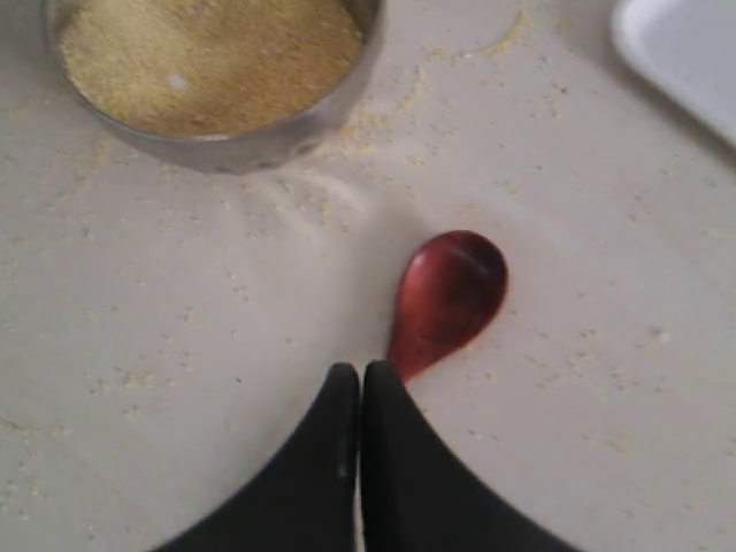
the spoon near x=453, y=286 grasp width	0.043 meters
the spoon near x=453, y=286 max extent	0.063 meters
